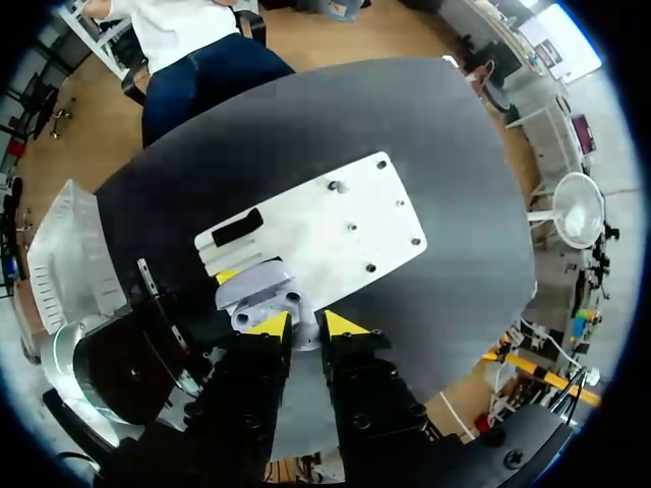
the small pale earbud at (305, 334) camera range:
10.6 centimetres
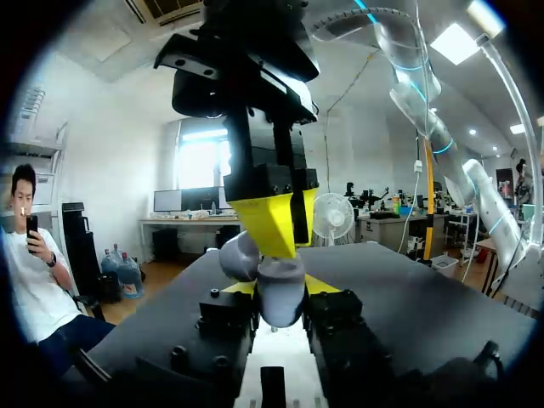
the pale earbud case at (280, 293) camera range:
8.6 centimetres
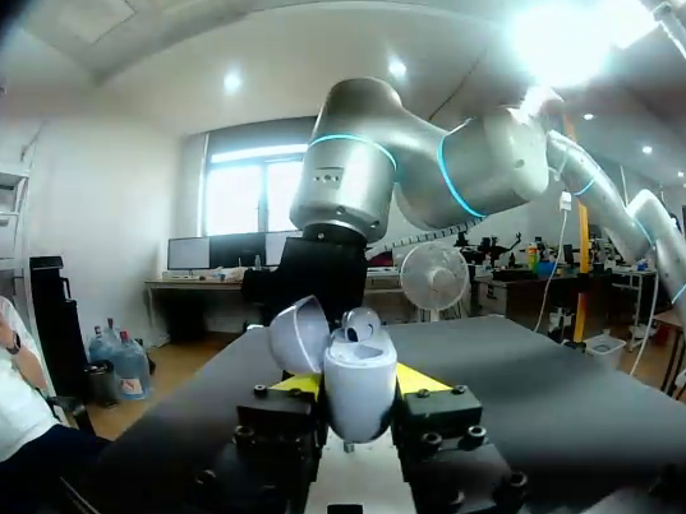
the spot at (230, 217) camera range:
306.2 centimetres
